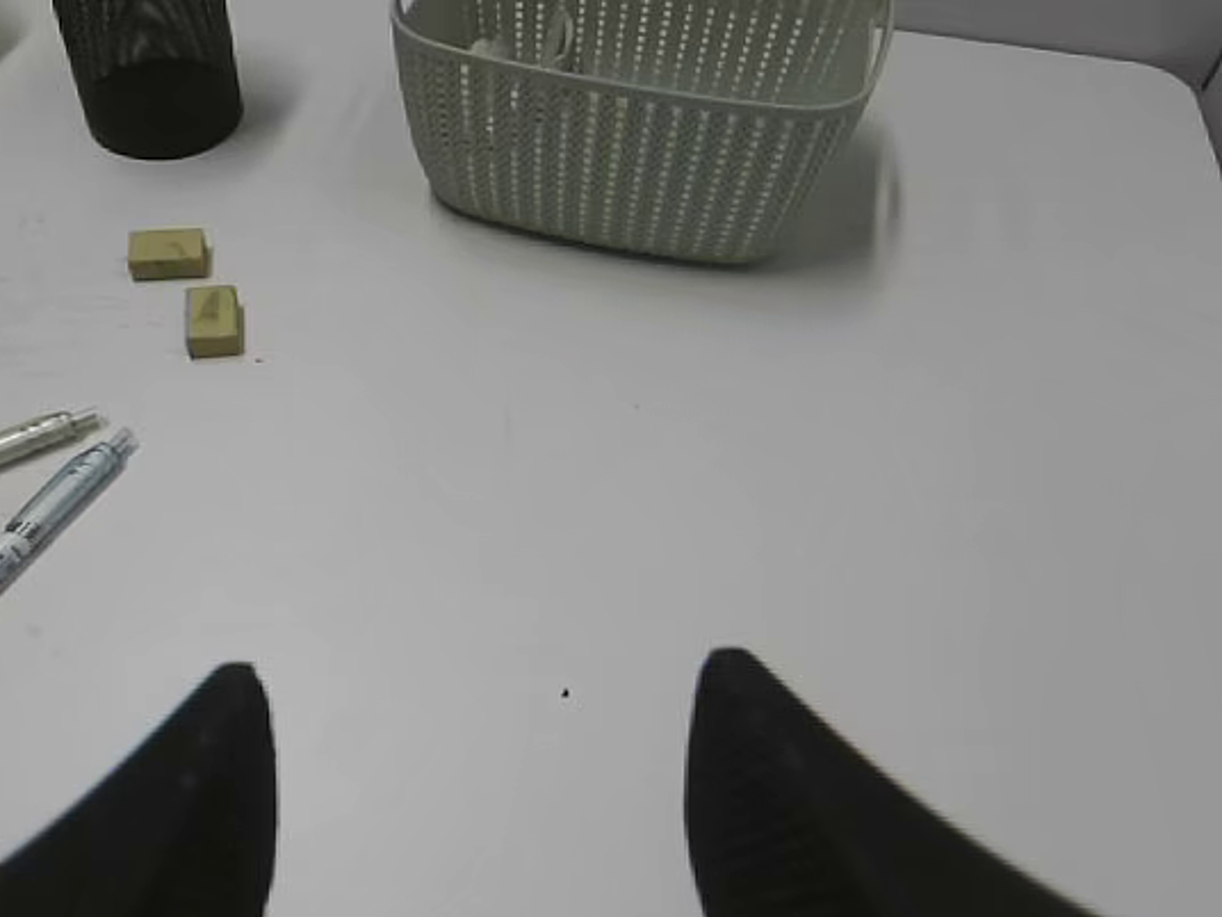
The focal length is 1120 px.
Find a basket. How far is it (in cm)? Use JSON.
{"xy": [657, 126], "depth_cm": 44.7}
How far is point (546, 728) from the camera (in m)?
0.365
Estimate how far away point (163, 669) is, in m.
0.376
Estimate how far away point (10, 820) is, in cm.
34.4
